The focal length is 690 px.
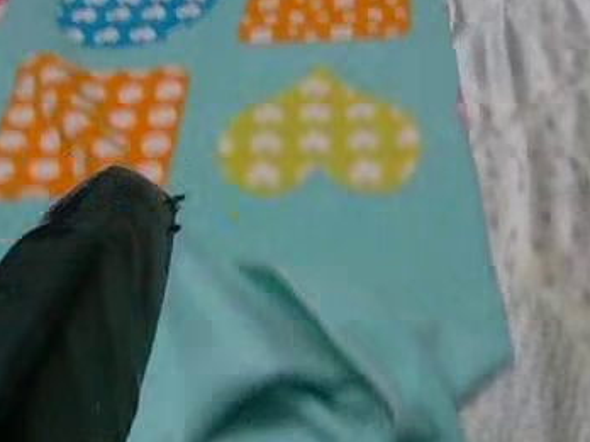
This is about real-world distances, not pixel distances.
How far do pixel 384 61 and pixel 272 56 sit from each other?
8.3cm

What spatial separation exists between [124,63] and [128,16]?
0.217ft

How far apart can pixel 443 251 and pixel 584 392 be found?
9.9 cm

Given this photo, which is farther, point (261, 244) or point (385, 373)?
point (261, 244)

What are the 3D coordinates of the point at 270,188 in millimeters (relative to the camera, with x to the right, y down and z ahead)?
(-14, -19, 413)

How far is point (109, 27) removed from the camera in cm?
55.1

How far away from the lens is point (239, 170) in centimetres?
42.6

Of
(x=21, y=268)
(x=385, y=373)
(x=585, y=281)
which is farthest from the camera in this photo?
(x=585, y=281)

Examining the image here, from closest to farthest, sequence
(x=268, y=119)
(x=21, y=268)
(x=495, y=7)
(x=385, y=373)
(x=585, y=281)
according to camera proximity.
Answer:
(x=21, y=268) < (x=385, y=373) < (x=585, y=281) < (x=268, y=119) < (x=495, y=7)

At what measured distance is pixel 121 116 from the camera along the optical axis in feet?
1.559

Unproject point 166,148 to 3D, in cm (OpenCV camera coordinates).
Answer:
(-8.1, -4.7, 44.7)

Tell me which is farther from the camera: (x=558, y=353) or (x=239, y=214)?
(x=239, y=214)

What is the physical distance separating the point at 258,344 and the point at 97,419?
23.1 centimetres

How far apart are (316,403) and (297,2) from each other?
0.357 m

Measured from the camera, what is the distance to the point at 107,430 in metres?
0.081

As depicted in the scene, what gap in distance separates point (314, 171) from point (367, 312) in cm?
12.3

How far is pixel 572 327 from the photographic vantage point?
1.110ft

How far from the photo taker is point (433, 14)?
525 millimetres

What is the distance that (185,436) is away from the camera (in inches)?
12.20

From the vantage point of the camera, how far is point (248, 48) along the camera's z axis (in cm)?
51.6

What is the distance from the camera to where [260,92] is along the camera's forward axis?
477 mm

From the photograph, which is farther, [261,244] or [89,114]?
[89,114]

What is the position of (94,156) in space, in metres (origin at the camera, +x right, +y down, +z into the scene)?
(-0.120, -0.039, 0.423)
